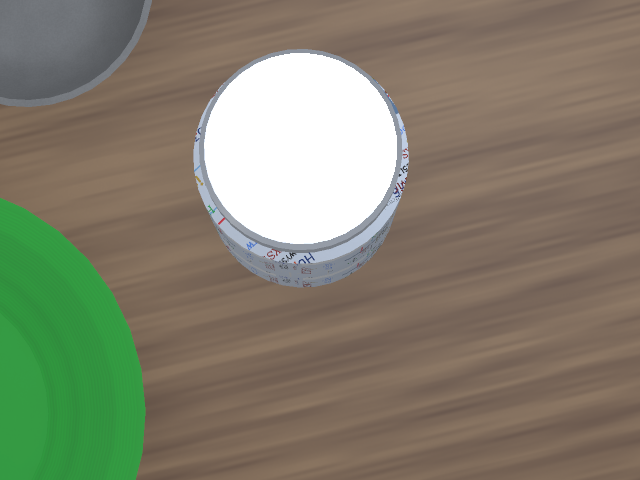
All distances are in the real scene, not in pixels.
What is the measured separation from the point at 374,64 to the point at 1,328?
0.20 meters

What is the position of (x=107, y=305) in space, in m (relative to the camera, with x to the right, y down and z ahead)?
(-0.089, 0.028, 0.764)

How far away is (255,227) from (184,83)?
15.8cm

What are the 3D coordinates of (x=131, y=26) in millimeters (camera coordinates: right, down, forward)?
(-80, -91, 774)

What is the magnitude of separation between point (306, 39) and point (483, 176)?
0.321 feet

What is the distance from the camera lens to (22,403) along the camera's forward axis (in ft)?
2.54

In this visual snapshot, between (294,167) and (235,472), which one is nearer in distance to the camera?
(294,167)

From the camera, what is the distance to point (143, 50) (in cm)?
79.5

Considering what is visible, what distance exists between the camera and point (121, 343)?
2.503 feet

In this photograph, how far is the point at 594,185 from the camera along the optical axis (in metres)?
0.79

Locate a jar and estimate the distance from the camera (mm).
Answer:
(301, 166), 656 mm

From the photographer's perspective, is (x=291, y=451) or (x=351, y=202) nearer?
(x=351, y=202)

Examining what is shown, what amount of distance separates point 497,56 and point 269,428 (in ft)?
0.62

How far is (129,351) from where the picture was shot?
76.2cm

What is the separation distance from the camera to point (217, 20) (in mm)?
797

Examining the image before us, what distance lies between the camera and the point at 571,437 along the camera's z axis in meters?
0.78

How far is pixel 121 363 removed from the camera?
2.502ft
